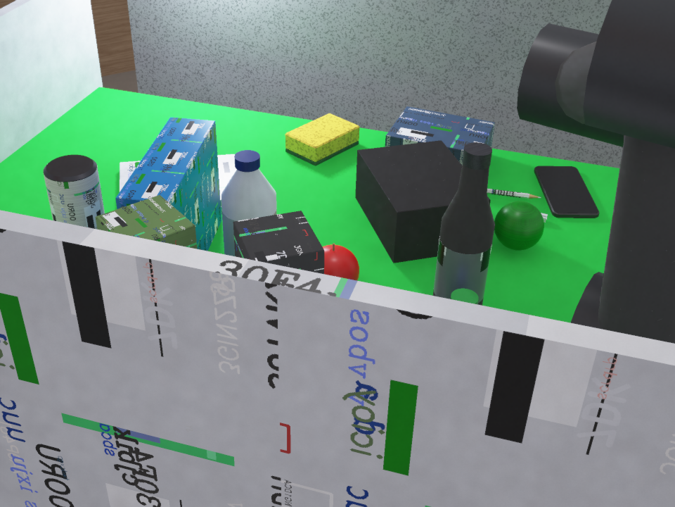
[INFO] real distance the sponge at (x=322, y=139) to the bottle at (x=467, y=229): 0.47 metres
[INFO] depth at the can at (x=74, y=190): 1.05 metres
[INFO] depth of the bottle at (x=467, y=229): 0.92 metres
[INFO] depth excess of the sponge at (x=322, y=139) over the box at (x=407, y=195): 0.23 metres
